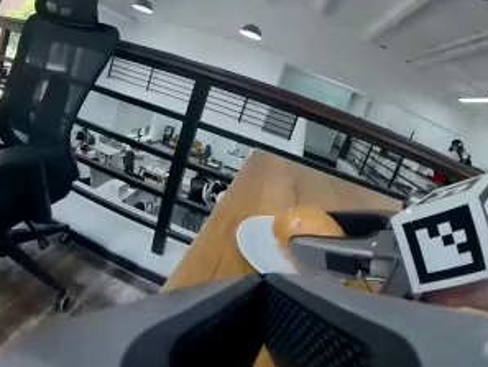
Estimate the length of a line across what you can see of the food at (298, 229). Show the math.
True size ≈ 6.6 cm
Opposite edges: (277, 238), (329, 217)
Size in pixels = √((329 - 277)² + (238 - 217)²) = 56 px
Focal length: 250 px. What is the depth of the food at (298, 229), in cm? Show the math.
Distance = focal length × true size / size in pixels = 250 × 6.6 / 56 = 29.5 cm
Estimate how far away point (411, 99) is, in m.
5.59
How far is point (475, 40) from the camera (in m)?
3.31
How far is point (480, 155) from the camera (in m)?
4.99
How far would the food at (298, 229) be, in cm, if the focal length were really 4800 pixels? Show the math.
Distance = focal length × true size / size in pixels = 4800 × 6.6 / 56 = 565.7 cm
